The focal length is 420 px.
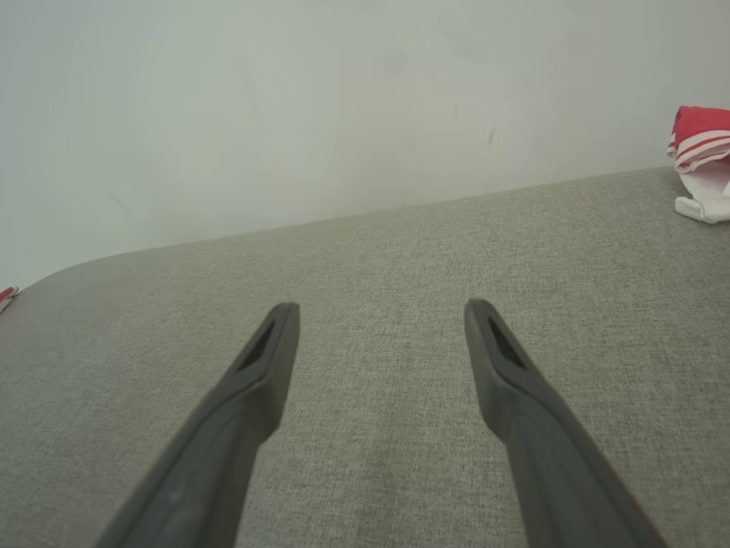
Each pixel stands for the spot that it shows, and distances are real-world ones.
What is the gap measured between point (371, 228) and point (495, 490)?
22.2cm

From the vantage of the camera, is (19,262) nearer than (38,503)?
No

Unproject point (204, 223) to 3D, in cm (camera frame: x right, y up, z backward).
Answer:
(-22.8, 7.4, -61.4)

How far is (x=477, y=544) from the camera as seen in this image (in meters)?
0.12

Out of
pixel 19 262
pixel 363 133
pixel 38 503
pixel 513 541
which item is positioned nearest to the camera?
pixel 513 541

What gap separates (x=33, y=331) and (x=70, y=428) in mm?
184

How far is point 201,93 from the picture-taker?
1.641 ft

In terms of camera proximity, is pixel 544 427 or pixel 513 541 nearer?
pixel 544 427

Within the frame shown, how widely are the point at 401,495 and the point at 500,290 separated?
106mm

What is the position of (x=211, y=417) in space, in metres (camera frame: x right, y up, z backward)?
(-0.026, -0.025, -0.074)

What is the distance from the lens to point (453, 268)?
231 millimetres

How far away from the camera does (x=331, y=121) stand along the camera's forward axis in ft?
1.55

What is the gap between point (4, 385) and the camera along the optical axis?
0.947ft

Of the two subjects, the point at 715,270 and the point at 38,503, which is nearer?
the point at 715,270

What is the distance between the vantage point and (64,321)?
1.142 ft

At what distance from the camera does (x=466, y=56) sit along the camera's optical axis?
1.289 ft

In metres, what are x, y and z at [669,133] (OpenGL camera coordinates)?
(0.295, 0.136, -0.374)

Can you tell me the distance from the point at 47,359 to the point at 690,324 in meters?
0.38

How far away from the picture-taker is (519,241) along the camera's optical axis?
23.5 cm

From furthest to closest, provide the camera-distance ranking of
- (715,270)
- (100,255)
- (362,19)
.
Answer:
(100,255)
(362,19)
(715,270)

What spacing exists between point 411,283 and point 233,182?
1.326 ft

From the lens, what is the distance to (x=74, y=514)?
0.18 m

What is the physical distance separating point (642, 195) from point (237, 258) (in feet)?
0.96
